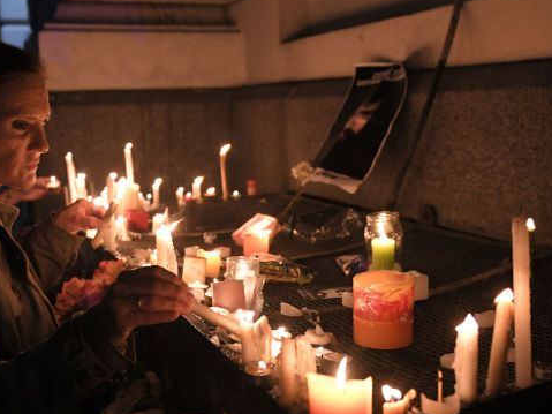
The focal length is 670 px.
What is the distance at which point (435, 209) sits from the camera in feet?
14.1

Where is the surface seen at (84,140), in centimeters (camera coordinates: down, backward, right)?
(-64, -645, -183)

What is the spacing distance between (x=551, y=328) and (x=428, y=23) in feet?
7.83

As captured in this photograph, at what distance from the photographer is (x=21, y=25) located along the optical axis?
13975 millimetres

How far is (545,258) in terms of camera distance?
3.33 metres

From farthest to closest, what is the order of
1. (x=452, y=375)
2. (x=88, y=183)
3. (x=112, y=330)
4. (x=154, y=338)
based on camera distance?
1. (x=88, y=183)
2. (x=154, y=338)
3. (x=452, y=375)
4. (x=112, y=330)

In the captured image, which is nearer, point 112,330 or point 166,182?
point 112,330

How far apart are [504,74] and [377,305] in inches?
79.3

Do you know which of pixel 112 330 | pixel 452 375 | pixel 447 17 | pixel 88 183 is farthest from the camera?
pixel 88 183

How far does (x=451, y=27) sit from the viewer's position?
3.82 meters

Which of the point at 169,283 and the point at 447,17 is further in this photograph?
the point at 447,17

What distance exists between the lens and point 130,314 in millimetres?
1702

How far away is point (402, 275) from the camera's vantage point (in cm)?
231

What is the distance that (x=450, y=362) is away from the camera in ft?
7.04

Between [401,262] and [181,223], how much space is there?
1.74 meters

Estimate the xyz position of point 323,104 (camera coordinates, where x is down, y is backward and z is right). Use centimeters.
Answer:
(-83, -539, 38)

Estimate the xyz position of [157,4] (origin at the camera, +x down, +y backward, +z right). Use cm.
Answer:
(-202, -672, -118)

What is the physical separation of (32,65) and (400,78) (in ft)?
8.71

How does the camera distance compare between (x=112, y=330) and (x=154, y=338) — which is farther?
(x=154, y=338)

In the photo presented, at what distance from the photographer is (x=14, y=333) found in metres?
2.06

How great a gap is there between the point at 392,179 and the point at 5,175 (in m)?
2.87

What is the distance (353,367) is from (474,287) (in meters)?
1.08

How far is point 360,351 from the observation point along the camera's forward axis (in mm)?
2309
